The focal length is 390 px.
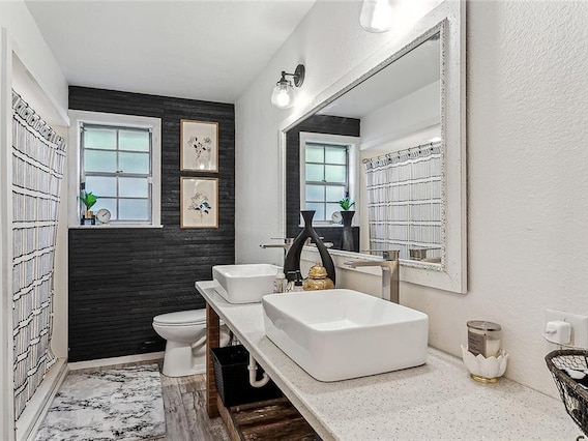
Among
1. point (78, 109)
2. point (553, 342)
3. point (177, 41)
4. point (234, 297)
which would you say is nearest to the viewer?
point (553, 342)

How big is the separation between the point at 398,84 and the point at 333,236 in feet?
2.57

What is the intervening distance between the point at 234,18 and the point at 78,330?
279cm

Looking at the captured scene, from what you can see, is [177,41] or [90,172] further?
[90,172]

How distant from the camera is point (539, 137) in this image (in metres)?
0.95

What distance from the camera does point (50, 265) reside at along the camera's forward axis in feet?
9.19

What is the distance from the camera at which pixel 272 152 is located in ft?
9.02

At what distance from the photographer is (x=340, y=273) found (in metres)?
1.95

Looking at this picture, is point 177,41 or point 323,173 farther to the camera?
point 177,41

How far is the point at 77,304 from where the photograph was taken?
3261 millimetres

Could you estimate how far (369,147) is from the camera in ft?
5.45

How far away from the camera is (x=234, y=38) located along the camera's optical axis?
2.45 meters

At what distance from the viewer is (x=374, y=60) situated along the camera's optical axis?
5.17 feet

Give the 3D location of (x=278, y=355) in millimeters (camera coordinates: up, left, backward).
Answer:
(-416, 47, -1192)

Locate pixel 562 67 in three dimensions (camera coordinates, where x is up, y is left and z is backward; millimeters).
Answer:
(350, -615, -905)

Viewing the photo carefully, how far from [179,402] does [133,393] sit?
0.38 m

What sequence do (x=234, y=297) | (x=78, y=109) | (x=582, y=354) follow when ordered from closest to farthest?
(x=582, y=354) < (x=234, y=297) < (x=78, y=109)

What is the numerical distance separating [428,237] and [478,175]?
0.91 feet

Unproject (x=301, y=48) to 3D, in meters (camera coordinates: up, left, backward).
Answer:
(1.00, -0.04, -2.26)

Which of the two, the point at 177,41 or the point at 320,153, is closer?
the point at 320,153

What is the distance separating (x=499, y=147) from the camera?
1.06 meters

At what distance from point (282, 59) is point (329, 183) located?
1.10m

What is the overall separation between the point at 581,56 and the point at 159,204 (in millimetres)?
3267
